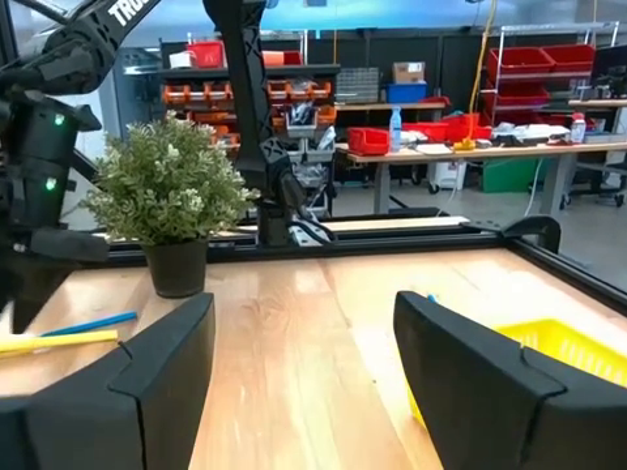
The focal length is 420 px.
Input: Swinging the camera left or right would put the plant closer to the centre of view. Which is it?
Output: Left
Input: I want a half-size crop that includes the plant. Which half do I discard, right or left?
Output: Right
